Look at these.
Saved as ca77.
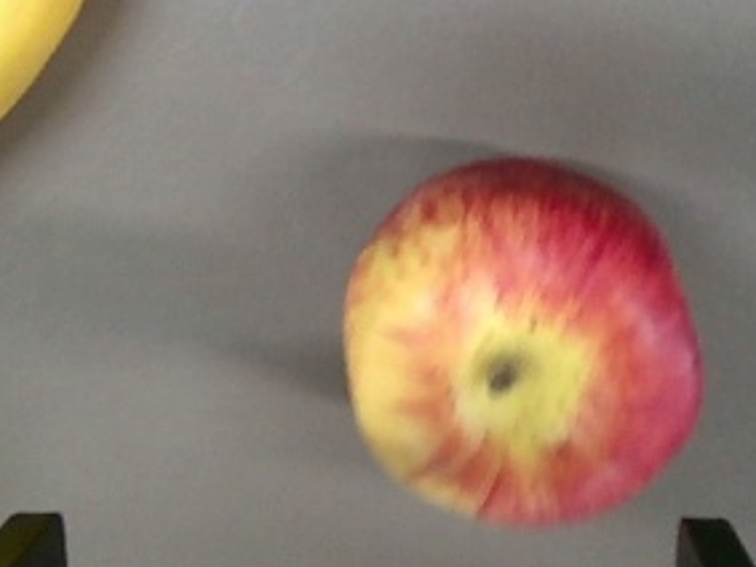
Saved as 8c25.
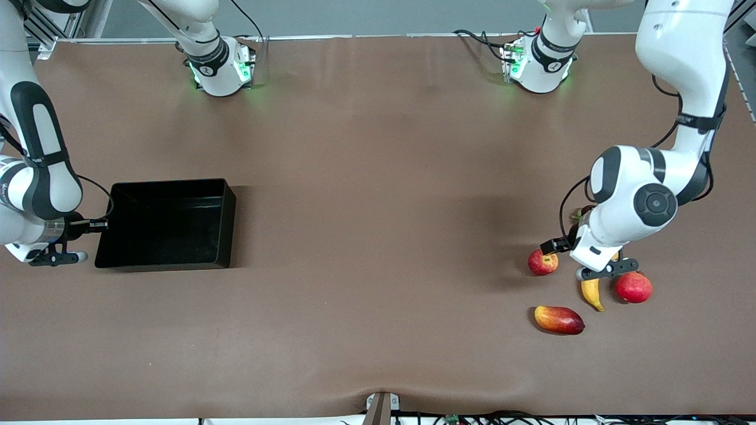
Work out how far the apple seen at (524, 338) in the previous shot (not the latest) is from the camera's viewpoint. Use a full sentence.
The camera sees the apple seen at (524, 338) in the previous shot (not the latest) at a depth of 192 mm.
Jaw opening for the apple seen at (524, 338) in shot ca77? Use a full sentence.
The true width of the apple seen at (524, 338) in shot ca77 is 65 mm.
